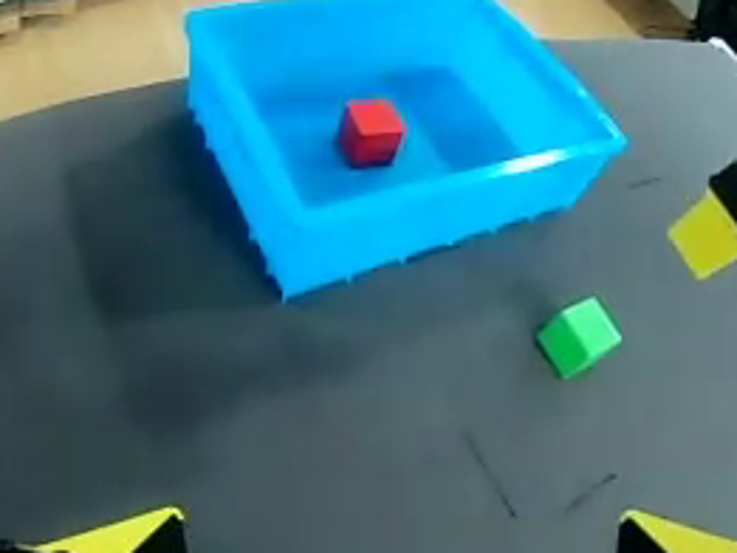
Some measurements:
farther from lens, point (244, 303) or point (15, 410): Point (244, 303).
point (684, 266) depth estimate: 39.8cm.
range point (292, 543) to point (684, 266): 33.6cm.
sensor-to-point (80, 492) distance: 22.6cm.
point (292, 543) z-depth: 23.7cm.
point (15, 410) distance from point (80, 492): 5.1cm.
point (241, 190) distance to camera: 30.6cm.
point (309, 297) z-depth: 30.7cm.
